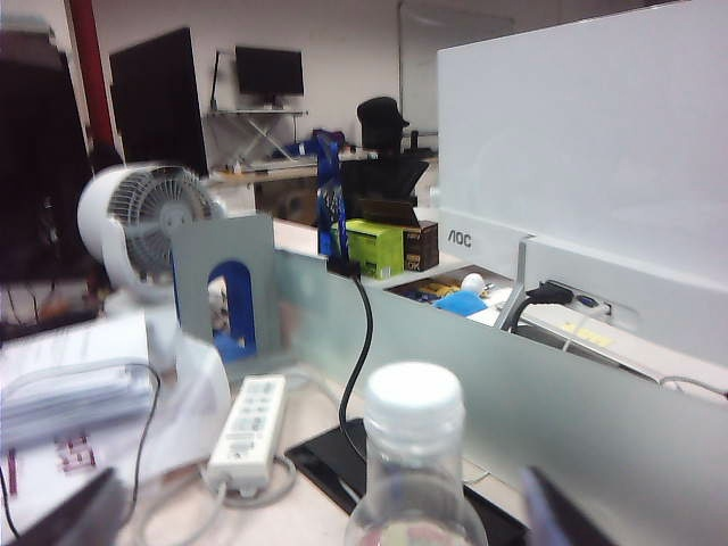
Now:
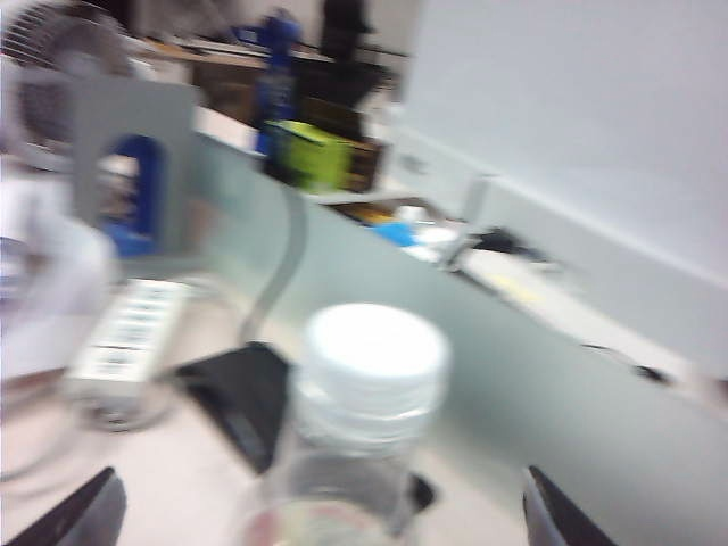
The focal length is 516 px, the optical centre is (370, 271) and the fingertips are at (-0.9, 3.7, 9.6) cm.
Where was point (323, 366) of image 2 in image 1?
[375, 403]
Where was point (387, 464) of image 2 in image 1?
[442, 475]
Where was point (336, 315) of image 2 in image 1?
[385, 372]
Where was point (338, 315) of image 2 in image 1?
[387, 372]
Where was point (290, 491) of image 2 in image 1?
[383, 517]
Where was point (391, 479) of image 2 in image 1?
[450, 489]
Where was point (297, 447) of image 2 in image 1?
[380, 476]
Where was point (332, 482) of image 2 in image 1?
[413, 505]
